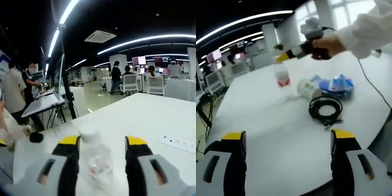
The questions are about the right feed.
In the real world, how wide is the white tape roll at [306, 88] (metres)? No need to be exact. approximately 0.07 metres
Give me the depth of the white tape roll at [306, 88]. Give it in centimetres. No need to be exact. approximately 34 centimetres
